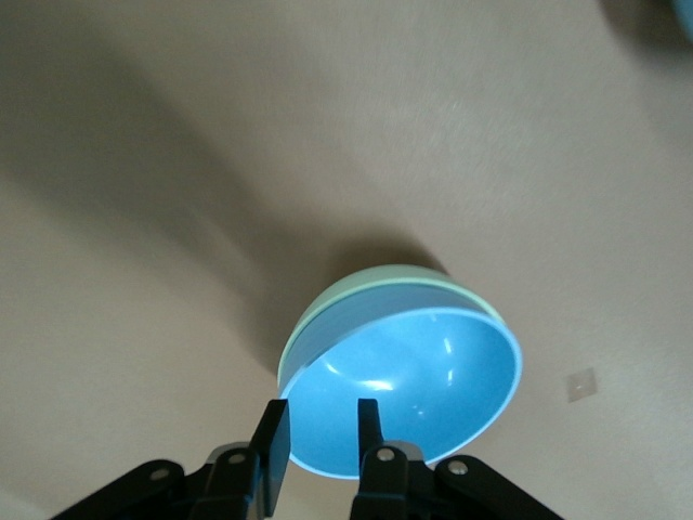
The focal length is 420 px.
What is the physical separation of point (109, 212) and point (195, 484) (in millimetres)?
183

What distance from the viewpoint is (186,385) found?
30.1 centimetres

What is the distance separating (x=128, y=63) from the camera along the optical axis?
0.678 feet

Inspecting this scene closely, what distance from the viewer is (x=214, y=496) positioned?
95 mm

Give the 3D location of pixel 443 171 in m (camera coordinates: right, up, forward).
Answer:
(0.054, 0.054, 0.242)

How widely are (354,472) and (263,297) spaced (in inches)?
4.66

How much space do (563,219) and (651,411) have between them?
0.682 ft

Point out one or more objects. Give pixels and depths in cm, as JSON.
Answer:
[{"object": "blue bowl", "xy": [418, 384], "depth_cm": 27.6}]

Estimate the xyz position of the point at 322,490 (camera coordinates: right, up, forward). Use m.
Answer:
(-0.024, -0.196, 0.362)

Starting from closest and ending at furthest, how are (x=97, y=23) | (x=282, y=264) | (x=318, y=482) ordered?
(x=97, y=23) → (x=282, y=264) → (x=318, y=482)

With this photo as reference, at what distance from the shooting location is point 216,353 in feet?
0.952

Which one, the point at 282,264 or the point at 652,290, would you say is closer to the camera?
the point at 282,264

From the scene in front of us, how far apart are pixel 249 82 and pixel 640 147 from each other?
0.737 ft

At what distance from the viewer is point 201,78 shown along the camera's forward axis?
212 mm

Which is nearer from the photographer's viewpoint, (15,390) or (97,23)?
(97,23)

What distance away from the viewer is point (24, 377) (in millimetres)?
289

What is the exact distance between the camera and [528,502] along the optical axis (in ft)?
0.313

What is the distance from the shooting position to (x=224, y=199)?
24.1 centimetres
